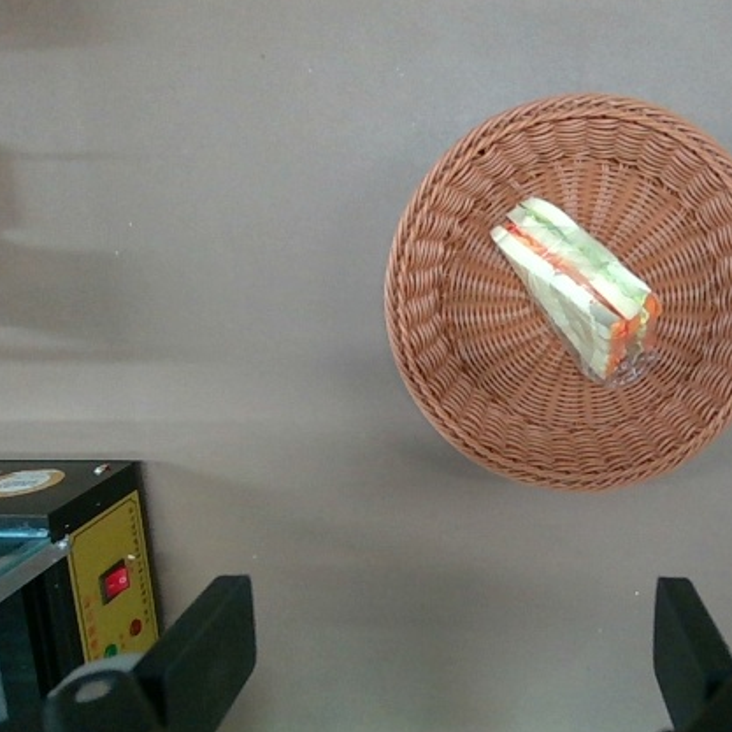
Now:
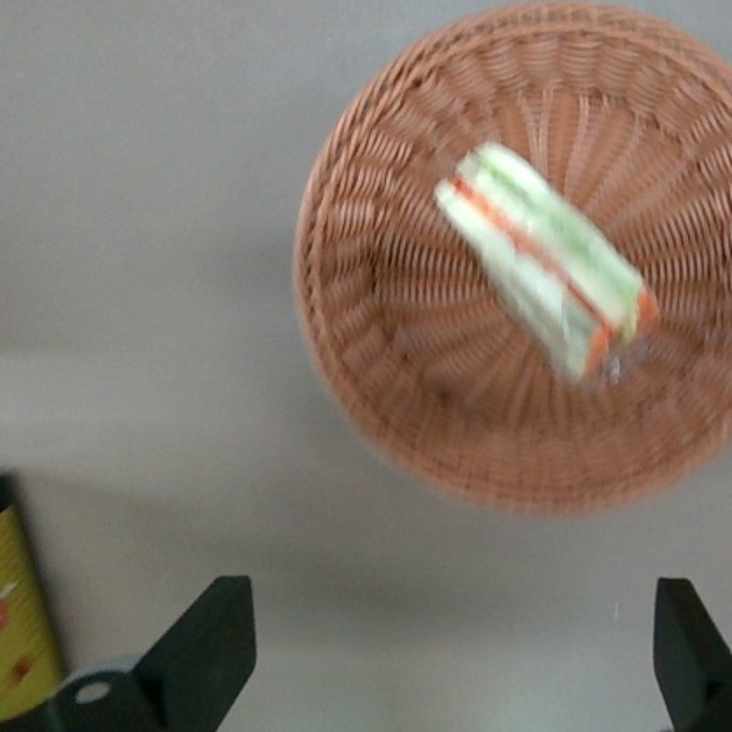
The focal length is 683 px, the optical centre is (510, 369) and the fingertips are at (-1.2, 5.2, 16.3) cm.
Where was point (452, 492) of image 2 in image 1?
[499, 474]
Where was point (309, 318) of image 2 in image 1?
[393, 327]
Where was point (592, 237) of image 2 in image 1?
[611, 261]
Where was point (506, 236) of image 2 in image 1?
[546, 262]
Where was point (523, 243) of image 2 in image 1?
[560, 266]
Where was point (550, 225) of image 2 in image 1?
[580, 253]
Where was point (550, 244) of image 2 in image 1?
[580, 266]
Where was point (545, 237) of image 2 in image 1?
[576, 261]
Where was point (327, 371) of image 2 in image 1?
[405, 369]
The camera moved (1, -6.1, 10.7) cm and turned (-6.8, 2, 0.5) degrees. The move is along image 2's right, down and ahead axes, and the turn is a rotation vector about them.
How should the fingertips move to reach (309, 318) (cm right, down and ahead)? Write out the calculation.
In image 1: (393, 327)
Lens distortion: small
Corrected for the turn = (393, 327) rotated by (6.8, -2, -0.5) degrees = (366, 245)
Shift in y = 245 - 318 = -73 px
Pixels from centre = 245 - 369 = -124 px
Depth = (focal length * move down - pixels from centre * move ahead) / shift = (683 * (-6.1) - (-124) * 10.7) / (-73) = (-4166.3 - (-1326.8)) / (-73) = -2839.5 / (-73) = 38.9 cm
Right of the camera = (x - centre x) * depth / focal length = (309 - 510) * 38.9 / 683 = -11.4 cm
Down from the camera = (y - centre y) * depth / focal length = (318 - 369) * 38.9 / 683 = -2.9 cm
Offset = (right, down, depth) - fingertips = (-11.4, -2.9, 38.9) - (-1.2, 5.2, 16.3) = (-10.2, -8.1, 22.6) cm
Would the fingertips close on that exact spot? no
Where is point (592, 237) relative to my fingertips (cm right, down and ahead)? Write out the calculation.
In image 1: (611, 261)
Lens distortion: small
Corrected for the turn = (611, 261) rotated by (6.8, -2, -0.5) degrees = (588, 176)
Shift in y = 176 - 237 = -61 px
Pixels from centre = 176 - 369 = -193 px
Depth = (focal length * move down - pixels from centre * move ahead) / shift = (683 * (-6.1) - (-193) * 10.7) / (-61) = (-4166.3 - (-2065.1)) / (-61) = -2101.2 / (-61) = 34.4 cm
Right of the camera = (x - centre x) * depth / focal length = (592 - 510) * 34.4 / 683 = 4.1 cm
Down from the camera = (y - centre y) * depth / focal length = (237 - 369) * 34.4 / 683 = -6.6 cm
Offset = (right, down, depth) - fingertips = (4.1, -6.6, 34.4) - (-1.2, 5.2, 16.3) = (5.3, -11.8, 18.1) cm
Would the fingertips close on that exact spot? no
